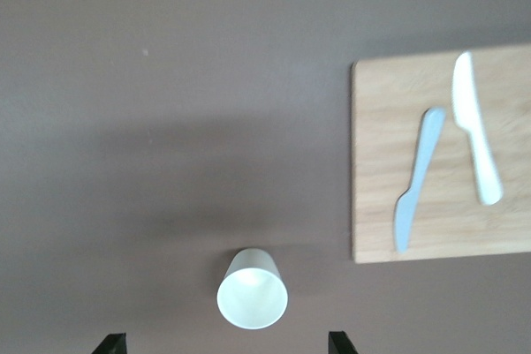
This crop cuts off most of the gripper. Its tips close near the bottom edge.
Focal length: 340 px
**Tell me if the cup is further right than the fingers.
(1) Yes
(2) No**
1

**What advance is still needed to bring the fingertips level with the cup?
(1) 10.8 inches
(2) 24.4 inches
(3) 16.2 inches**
1

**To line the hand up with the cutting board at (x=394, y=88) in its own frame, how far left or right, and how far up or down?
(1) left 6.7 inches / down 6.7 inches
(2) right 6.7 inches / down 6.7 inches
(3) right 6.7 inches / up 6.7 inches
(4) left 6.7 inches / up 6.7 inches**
3

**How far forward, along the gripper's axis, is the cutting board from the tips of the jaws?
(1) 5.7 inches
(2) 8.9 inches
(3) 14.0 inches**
2

